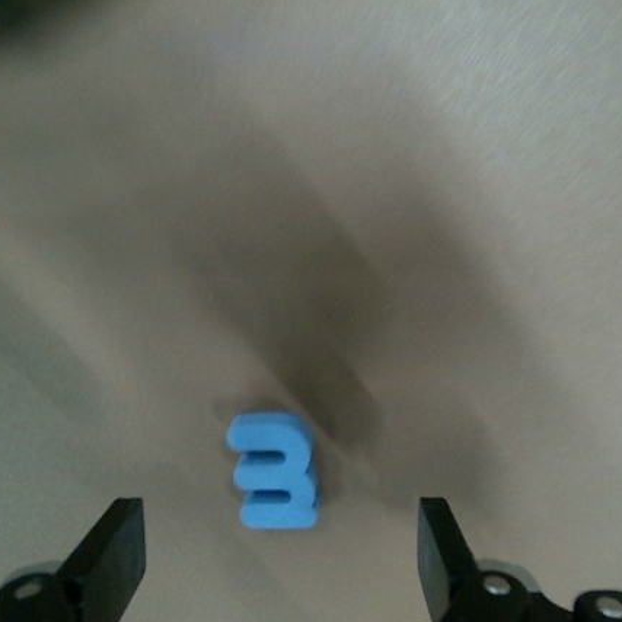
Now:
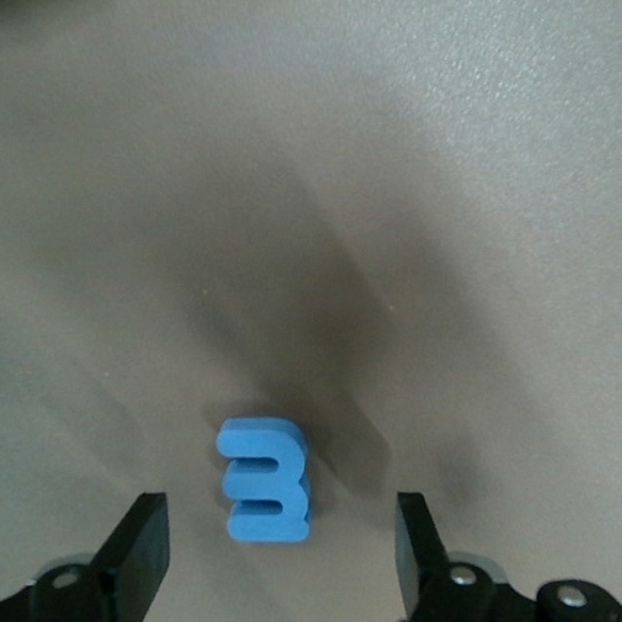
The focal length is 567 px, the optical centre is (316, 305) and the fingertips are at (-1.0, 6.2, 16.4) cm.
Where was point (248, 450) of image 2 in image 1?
[257, 444]
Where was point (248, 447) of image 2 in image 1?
[256, 441]
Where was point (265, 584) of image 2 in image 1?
[278, 569]
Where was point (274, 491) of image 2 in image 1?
[283, 481]
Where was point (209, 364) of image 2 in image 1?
[218, 363]
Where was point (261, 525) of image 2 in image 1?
[271, 513]
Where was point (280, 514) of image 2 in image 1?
[289, 503]
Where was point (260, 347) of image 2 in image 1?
[268, 339]
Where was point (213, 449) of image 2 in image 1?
[224, 443]
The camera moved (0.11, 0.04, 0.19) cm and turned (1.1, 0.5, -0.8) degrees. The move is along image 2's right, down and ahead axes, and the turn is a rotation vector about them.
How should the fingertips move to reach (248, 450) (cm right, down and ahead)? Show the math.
Match in image 1: (257, 444)
Lens distortion: small
Without the rotation = (257, 444) rotated by (-1.1, -0.5, 0.8) degrees = (250, 455)
Disparity in y = 455 - 450 = 5 px, too small to triangulate
Estimated depth ≈ 15.2 cm
Right of the camera = (x - centre x) × depth / focal length = (248 - 316) × 15.2 / 567 = -1.8 cm
Down from the camera = (y - centre y) × depth / focal length = (450 - 305) × 15.2 / 567 = 3.9 cm
Offset = (right, down, depth) - fingertips = (-1.8, 3.9, 15.2) - (-1.0, 6.2, 16.4) = (-0.8, -2.3, -1.2) cm
Between the fingers? no
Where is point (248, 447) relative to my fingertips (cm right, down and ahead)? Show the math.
Match in image 1: (256, 441)
Lens distortion: small
Without the rotation = (256, 441) rotated by (-1.1, -0.5, 0.8) degrees = (249, 452)
Disparity in y = 452 - 447 = 5 px, too small to triangulate
Estimated depth ≈ 15.2 cm
Right of the camera = (x - centre x) × depth / focal length = (248 - 316) × 15.2 / 567 = -1.8 cm
Down from the camera = (y - centre y) × depth / focal length = (447 - 305) × 15.2 / 567 = 3.8 cm
Offset = (right, down, depth) - fingertips = (-1.8, 3.8, 15.2) - (-1.0, 6.2, 16.4) = (-0.8, -2.4, -1.2) cm
Between the fingers? no
